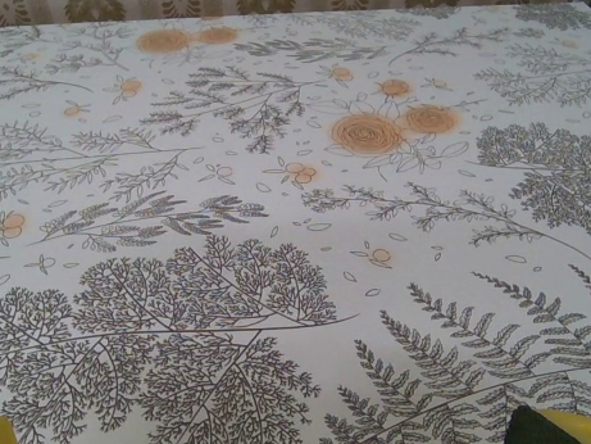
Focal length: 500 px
Estimate depth: the spot at (440, 268). Answer in a sentence. -> The scene depth at the spot at (440, 268) is 0.223 metres.
What's the length of the vector from the spot at (577, 340) to the spot at (380, 44)? Answer in a sentence. -> The vector from the spot at (577, 340) to the spot at (380, 44) has a length of 0.253 metres.
Compare the depth of the spot at (69, 230) and the spot at (46, 388). Which is farther? Answer in a sentence. -> Between the spot at (46, 388) and the spot at (69, 230), the one that lies farther from the camera is the spot at (69, 230).
